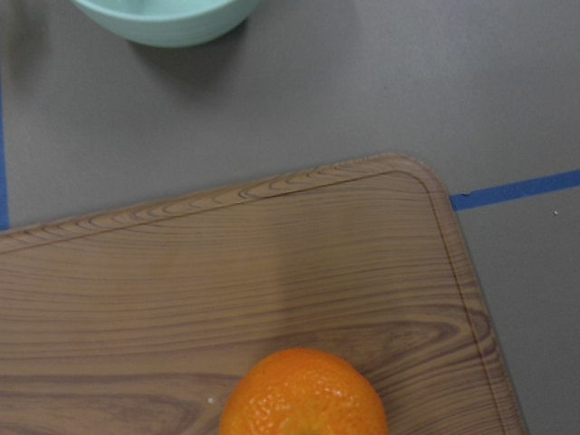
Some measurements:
What depth does the camera see point x=78, y=273 at? Answer in mm. No need to be exact. Number only.
221

What's the straight distance from point x=159, y=278 over to point x=266, y=343? Answer in mm. No need to be exact. Number only.
66

is point x=266, y=343 closer than 300 mm to the camera
Yep

From where this photo was taken, how far away is point x=267, y=253? Answer in mm. No need to be exact. Number only.
230

Next: point x=159, y=278 or point x=328, y=395, which is closer to the camera?
point x=328, y=395

Tell me how far into the scene point x=12, y=211 sits, measured from the camera. Answer in mm. No need to be exact. Number only.
238

For this image, determine the depth of point x=407, y=323. Answer in mm. No need to be exact. Number only.
225

